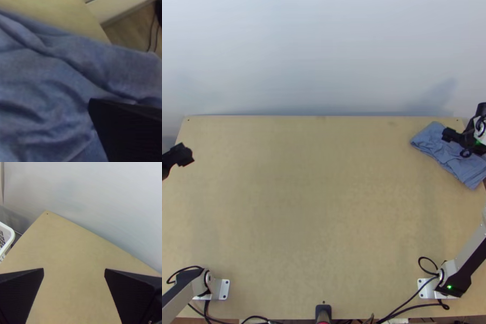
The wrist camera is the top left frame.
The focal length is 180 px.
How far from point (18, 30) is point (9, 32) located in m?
0.011

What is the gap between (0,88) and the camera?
0.162m

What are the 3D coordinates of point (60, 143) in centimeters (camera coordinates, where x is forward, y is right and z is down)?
(17.3, -1.7, 6.2)

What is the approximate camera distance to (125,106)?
0.274ft

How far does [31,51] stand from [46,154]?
104mm

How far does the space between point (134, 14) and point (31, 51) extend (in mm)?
1240

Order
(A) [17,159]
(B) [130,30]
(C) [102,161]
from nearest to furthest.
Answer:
(A) [17,159] → (C) [102,161] → (B) [130,30]

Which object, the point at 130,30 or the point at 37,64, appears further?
the point at 130,30

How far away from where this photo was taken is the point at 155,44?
4.086ft

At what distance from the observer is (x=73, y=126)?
176 mm

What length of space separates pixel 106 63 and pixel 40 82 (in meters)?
0.072

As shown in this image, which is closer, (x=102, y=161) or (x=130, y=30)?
(x=102, y=161)

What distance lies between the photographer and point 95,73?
19.2cm

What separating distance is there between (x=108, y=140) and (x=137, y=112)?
0.029m

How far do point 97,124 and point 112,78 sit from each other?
9.7cm

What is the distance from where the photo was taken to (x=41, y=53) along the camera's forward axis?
183 millimetres

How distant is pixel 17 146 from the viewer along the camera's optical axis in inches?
6.38

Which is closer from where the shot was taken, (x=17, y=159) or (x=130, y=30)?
(x=17, y=159)

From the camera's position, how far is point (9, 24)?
0.582 feet

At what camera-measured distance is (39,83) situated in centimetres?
17.4

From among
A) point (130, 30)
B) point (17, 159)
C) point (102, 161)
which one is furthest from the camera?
point (130, 30)

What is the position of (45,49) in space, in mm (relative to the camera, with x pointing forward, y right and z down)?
(182, -36, -32)

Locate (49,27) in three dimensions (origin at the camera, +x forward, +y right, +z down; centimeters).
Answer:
(19.0, -3.3, -5.7)
